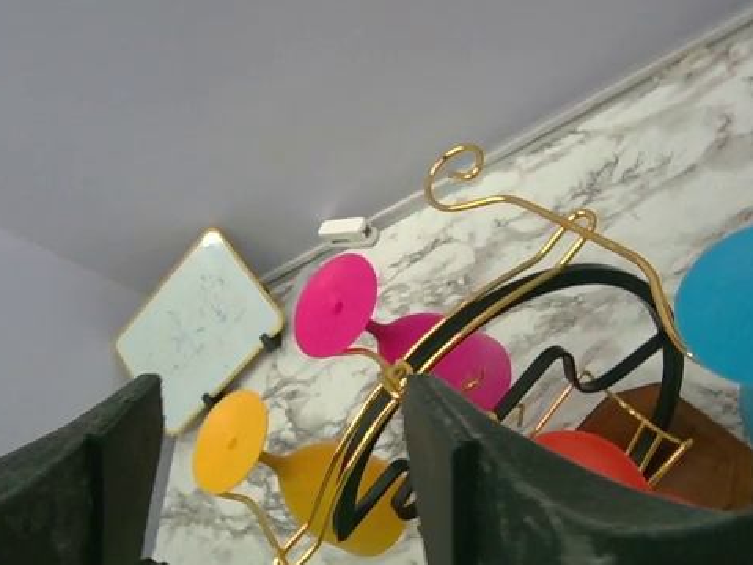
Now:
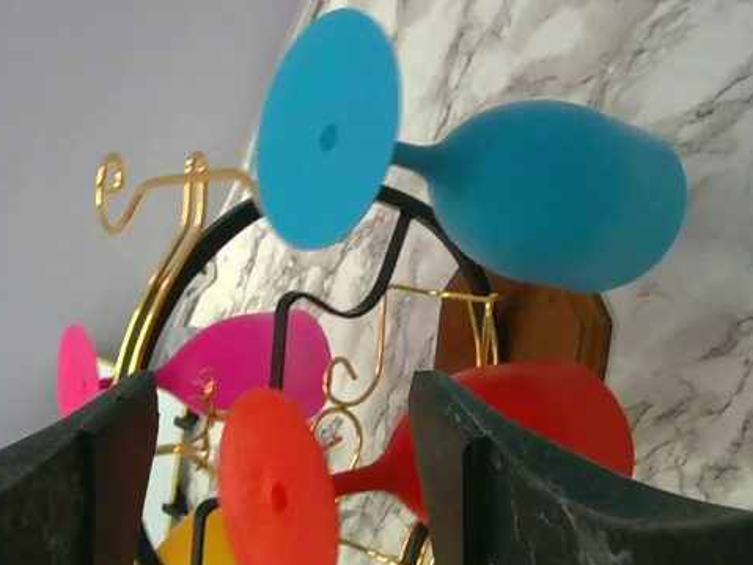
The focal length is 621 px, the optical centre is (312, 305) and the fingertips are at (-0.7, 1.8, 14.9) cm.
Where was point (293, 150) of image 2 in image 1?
[736, 299]
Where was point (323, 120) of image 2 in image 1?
out of view
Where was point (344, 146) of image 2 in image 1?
out of view
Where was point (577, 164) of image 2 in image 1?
out of view
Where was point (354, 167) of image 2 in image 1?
out of view
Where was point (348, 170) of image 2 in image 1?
out of view
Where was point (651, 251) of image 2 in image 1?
out of view
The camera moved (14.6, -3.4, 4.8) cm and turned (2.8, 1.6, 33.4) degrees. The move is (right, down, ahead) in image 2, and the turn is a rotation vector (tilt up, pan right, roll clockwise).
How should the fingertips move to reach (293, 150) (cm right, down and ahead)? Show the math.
In image 1: (736, 299)
Lens distortion: small
Corrected for the turn = (736, 299) rotated by (-2.8, -1.6, -33.4) degrees = (646, 106)
Shift in x = 646 - 293 = 353 px
Pixels from centre = 646 - 312 = 334 px
Depth = (focal length * move right - pixels from centre * move ahead) / shift = (621 * 14.6 - 334 * 4.8) / 353 = (9066.6 - 1603.2) / 353 = 7463.4 / 353 = 21.1 cm
Right of the camera = (x - centre x) * depth / focal length = (293 - 312) * 21.1 / 621 = -0.6 cm
Down from the camera = (y - centre y) * depth / focal length = (150 - 305) * 21.1 / 621 = -5.3 cm
Offset = (right, down, depth) - fingertips = (-0.6, -5.3, 21.1) - (-0.7, 1.8, 14.9) = (0.1, -7.1, 6.2) cm
Would the fingertips close on that exact spot? no
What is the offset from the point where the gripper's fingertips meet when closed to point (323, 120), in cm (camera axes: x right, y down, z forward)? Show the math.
In image 1: out of view, so can't triangulate
Depth by eye ~ 19.9 cm
Right of the camera = (x - centre x) * depth / focal length = (323 - 312) * 19.9 / 621 = 0.4 cm
Down from the camera = (y - centre y) * depth / focal length = (120 - 305) * 19.9 / 621 = -5.9 cm
Offset = (right, down, depth) - fingertips = (0.4, -5.9, 19.9) - (-0.7, 1.8, 14.9) = (1.1, -7.7, 5.0) cm
Would the fingertips close on that exact spot? no
